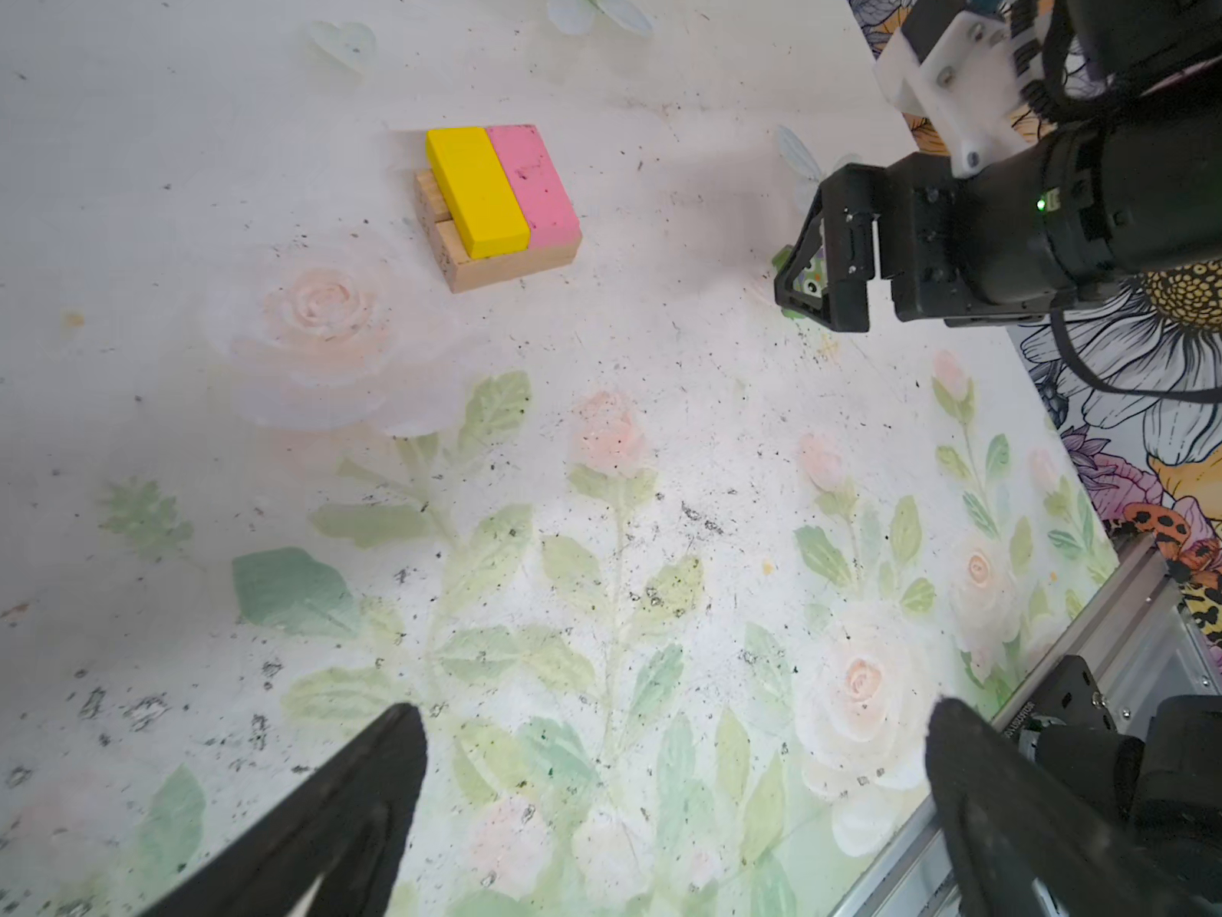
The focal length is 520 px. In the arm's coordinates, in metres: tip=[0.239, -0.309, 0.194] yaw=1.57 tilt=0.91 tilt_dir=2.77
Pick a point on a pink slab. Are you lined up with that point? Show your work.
Pink slab: at (541, 199)
Where the gripper would land, going straight down: (512, 683)
Offset right in the image: about -0.017 m, ignoring height (the point only appears right of the landing spot because of the viewpoint)
Offset up in the image: about 0.223 m
Image right, in the arm's axes = (cos(yaw), sin(yaw)) = (cos(1.57), sin(1.57)) = (0.001, 1.000)
Image up, in the arm's axes = (-sin(yaw), cos(yaw)) = (-1.000, 0.001)
Move = offset right * image right + offset up * image up = -0.017 * (0.001, 1.000) + 0.223 * (-1.000, 0.001) = (-0.223, -0.017) m
Goal = tip + move = (0.239, -0.309) + (-0.223, -0.017) = (0.016, -0.326) m
Distance to move = sqrt((-0.223)^2 + (-0.017)^2) = 0.224 m
Lined up (within 0.02 m)? 0.224 >= 0.02, so no
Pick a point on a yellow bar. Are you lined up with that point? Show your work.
Yellow bar: at (470, 176)
Where the gripper would land, going straight down: (512, 683)
Offset right in the image: about -0.052 m
Offset up in the image: about 0.222 m
Image right, in the arm's axes = (cos(yaw), sin(yaw)) = (cos(1.57), sin(1.57)) = (0.001, 1.000)
Image up, in the arm's axes = (-sin(yaw), cos(yaw)) = (-1.000, 0.001)
Move = offset right * image right + offset up * image up = -0.052 * (0.001, 1.000) + 0.222 * (-1.000, 0.001) = (-0.222, -0.052) m
Goal = tip + move = (0.239, -0.309) + (-0.222, -0.052) = (0.017, -0.361) m
Distance to move = sqrt((-0.222)^2 + (-0.052)^2) = 0.228 m
Lined up (within 0.02 m)? 0.228 >= 0.02, so no
